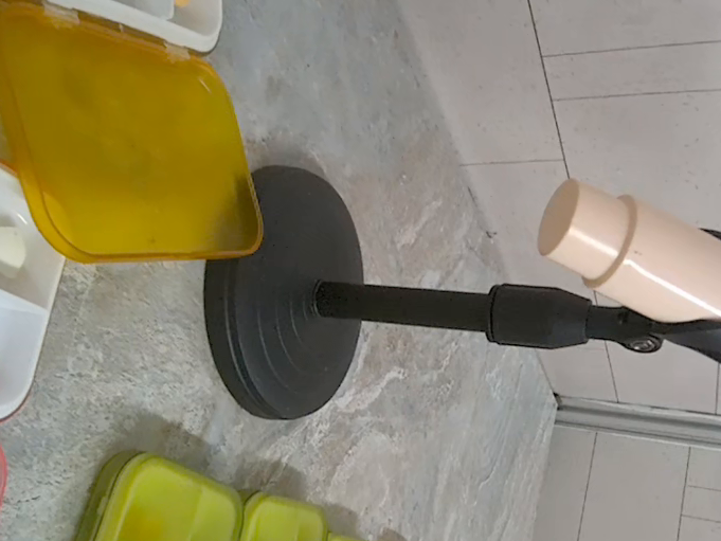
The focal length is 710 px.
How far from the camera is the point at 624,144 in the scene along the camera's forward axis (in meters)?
0.51

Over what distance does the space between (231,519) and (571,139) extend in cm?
36.5

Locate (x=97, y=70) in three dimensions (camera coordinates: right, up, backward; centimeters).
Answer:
(-8.0, 5.5, -24.4)

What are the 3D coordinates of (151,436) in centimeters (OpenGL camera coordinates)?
(-8.0, -6.3, -28.1)

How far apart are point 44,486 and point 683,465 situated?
30.45 inches

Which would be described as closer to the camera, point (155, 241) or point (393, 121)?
point (155, 241)

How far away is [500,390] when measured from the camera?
0.65 meters

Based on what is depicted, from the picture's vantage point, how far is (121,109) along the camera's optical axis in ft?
0.81

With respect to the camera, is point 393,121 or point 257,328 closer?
point 257,328

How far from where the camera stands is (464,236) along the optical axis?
55.0 centimetres

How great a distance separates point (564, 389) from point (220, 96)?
0.69 metres

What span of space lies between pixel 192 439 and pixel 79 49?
0.14 meters

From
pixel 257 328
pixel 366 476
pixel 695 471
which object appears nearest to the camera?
pixel 257 328

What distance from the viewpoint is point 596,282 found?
227mm

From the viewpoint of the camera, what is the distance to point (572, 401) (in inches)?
34.40

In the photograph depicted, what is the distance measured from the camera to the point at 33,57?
0.739 feet

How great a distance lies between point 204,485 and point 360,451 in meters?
0.16

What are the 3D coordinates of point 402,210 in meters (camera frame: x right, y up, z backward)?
(0.028, 0.032, -0.455)

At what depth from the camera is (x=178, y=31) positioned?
0.27 meters

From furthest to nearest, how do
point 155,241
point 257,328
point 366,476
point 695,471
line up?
1. point 695,471
2. point 366,476
3. point 257,328
4. point 155,241

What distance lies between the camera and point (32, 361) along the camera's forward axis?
22.1cm

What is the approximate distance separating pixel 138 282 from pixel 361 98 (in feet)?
0.60

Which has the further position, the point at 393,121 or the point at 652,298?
the point at 393,121
